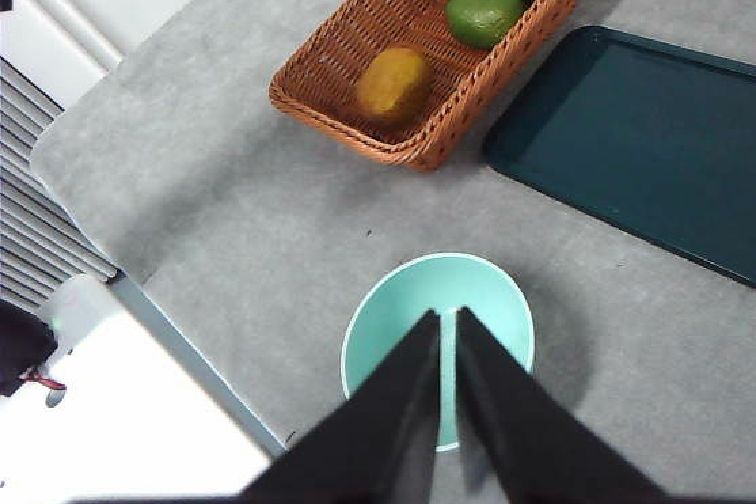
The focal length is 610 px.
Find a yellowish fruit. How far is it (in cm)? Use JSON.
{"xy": [395, 83], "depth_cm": 50.3}
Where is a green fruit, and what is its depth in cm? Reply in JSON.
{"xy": [485, 12], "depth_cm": 50.9}
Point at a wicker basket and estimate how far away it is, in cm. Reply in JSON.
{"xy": [341, 36], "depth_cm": 56.8}
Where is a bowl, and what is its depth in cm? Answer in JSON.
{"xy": [435, 283], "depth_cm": 40.4}
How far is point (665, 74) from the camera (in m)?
0.48
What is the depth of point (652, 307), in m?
0.39
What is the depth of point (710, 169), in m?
0.42
